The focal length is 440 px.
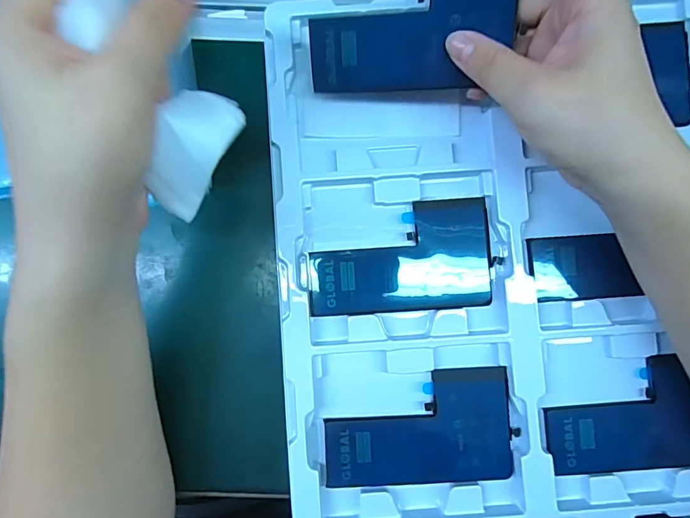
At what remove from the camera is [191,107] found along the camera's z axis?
0.213 meters

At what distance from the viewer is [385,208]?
27.5 cm

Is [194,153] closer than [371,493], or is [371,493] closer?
[194,153]

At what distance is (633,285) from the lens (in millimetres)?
252

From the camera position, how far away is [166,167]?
0.204 metres

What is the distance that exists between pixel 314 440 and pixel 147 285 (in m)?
0.146

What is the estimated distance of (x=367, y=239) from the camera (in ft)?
0.900

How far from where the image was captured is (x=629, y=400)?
27.2 cm

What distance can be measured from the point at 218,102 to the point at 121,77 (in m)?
0.072

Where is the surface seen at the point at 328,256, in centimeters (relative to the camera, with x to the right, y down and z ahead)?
(-1.0, -0.1, 27.2)

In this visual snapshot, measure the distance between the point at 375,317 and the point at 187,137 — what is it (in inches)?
5.70

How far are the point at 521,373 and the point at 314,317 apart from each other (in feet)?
0.412

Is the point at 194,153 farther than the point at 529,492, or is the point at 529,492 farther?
the point at 529,492

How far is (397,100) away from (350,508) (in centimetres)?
24.9

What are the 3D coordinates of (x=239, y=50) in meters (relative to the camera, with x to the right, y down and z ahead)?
(-0.071, -0.140, 0.296)

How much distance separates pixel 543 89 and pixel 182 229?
22.4 cm

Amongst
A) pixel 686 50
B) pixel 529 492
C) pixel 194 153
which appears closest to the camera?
pixel 194 153

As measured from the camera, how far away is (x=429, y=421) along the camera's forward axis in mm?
265

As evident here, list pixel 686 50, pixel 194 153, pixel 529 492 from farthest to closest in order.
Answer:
pixel 686 50
pixel 529 492
pixel 194 153

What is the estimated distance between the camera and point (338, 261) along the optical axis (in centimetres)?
27.0

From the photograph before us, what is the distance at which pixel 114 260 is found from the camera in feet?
0.607

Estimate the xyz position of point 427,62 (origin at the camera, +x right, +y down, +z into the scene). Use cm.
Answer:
(4.5, -10.8, 24.5)
